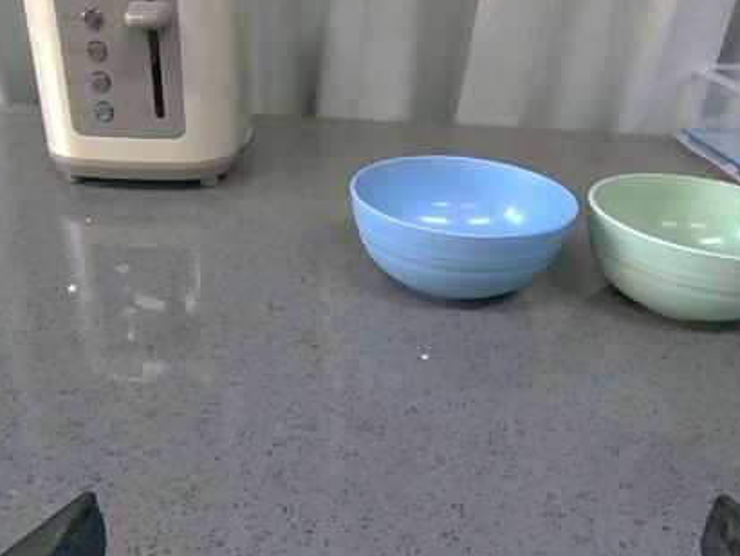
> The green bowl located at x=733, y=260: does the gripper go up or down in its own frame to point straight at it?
down
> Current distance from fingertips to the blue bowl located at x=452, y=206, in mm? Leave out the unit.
409
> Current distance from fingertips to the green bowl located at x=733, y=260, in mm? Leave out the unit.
331
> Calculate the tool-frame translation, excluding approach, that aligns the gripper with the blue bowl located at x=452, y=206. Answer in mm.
right: 74, down: 77
